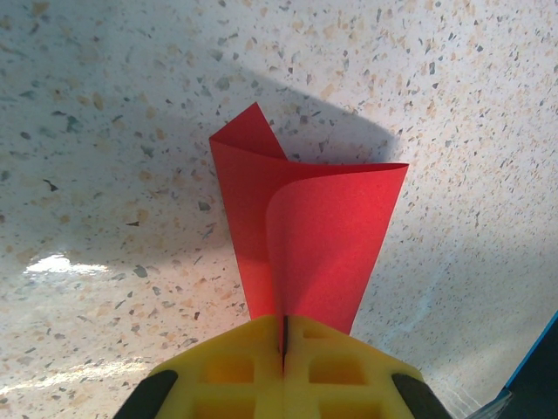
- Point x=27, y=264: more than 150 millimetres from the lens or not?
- Nope.
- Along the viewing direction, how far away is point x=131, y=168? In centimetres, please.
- The camera is 8.5 centimetres from point x=131, y=168.
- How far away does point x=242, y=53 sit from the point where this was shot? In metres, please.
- Roughly 0.087 metres.
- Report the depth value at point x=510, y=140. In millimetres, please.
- Estimated at 183 millimetres.
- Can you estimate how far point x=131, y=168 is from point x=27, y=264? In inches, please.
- 1.3 inches
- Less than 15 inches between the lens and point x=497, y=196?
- Yep.
